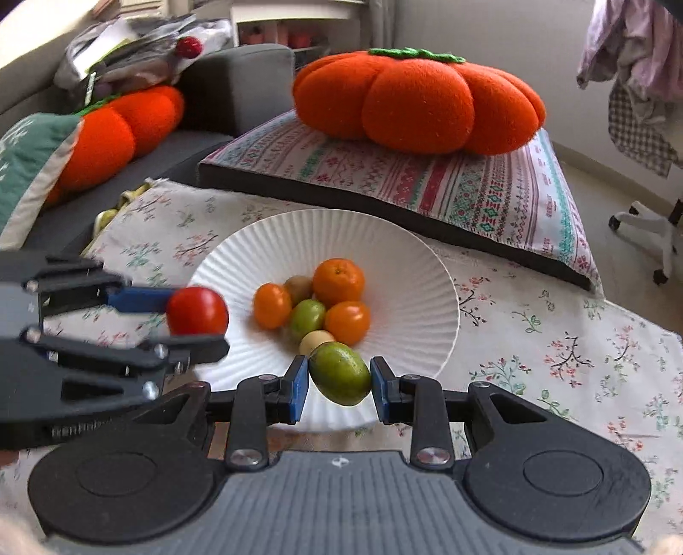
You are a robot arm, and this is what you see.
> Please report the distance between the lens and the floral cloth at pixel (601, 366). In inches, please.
8.7in
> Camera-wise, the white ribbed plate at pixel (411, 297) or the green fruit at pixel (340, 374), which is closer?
the green fruit
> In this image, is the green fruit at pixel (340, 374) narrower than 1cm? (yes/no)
no
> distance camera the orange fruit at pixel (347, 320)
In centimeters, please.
23.2cm
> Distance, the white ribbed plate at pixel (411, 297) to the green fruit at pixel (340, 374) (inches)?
5.4in
